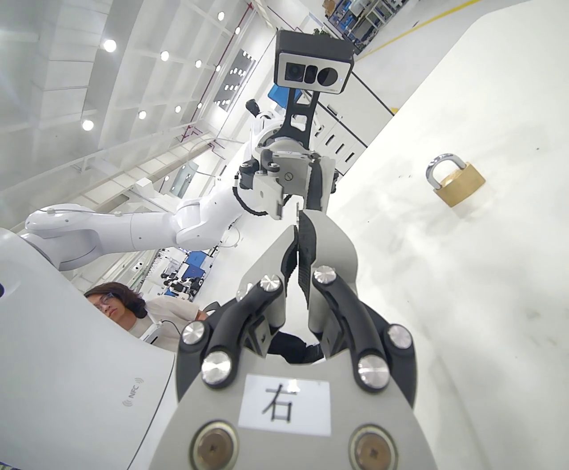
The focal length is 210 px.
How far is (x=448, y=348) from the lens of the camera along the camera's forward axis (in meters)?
0.17

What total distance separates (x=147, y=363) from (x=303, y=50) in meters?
0.47

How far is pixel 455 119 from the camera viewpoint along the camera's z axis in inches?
11.96

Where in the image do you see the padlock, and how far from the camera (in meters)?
(454, 180), 0.224 meters

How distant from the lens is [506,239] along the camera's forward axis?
17.3 cm

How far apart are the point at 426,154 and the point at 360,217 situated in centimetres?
14.4

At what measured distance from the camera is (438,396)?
0.16m

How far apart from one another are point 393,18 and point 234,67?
3.87 m

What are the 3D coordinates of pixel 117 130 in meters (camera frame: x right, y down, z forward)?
(-3.332, -1.825, 3.856)

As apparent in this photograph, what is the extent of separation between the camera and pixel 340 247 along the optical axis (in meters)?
0.11

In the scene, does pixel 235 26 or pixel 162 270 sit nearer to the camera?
pixel 162 270

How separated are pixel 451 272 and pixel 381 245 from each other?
0.366 feet

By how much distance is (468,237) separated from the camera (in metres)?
0.20

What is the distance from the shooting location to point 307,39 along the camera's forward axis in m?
0.17

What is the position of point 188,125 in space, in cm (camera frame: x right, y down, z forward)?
(-266.8, -263.9, 551.8)

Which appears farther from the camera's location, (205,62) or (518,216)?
(205,62)

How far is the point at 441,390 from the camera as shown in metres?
0.16
